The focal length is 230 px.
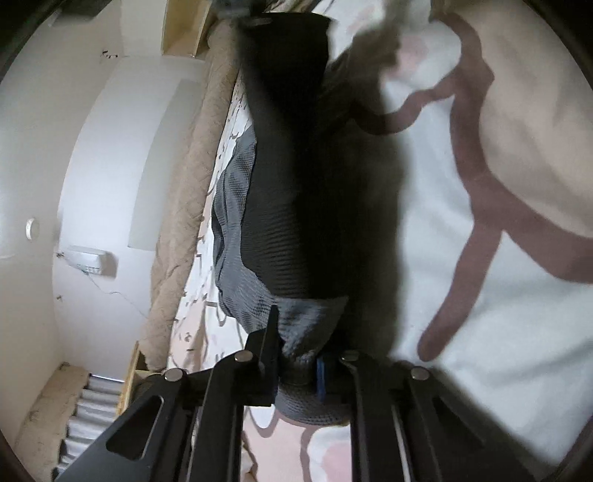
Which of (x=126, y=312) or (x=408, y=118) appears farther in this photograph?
(x=126, y=312)

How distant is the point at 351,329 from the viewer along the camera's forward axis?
10.8 centimetres

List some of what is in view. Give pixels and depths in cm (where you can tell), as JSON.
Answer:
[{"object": "garment", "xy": [296, 207], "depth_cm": 8.8}, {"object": "beige quilt", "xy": [185, 207], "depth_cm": 88.2}, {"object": "bed", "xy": [500, 296]}]

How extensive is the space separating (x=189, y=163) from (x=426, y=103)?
1.032m

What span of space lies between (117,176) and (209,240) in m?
0.862

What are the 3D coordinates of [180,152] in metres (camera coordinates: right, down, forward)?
(-0.609, -0.543, 1.018)

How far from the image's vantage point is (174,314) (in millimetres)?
834

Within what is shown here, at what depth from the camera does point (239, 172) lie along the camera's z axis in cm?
21.8

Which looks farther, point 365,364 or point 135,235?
point 135,235

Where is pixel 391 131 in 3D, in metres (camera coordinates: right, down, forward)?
(0.050, -0.063, 0.097)

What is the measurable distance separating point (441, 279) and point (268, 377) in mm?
71

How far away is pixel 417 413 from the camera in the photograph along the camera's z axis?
48 mm

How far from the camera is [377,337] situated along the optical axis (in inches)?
3.69

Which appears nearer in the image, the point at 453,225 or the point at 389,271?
the point at 453,225

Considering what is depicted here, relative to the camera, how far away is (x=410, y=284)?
0.083 m

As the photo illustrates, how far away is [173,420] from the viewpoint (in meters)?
0.045

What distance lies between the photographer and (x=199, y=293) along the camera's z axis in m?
0.668

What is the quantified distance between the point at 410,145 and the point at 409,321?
78mm
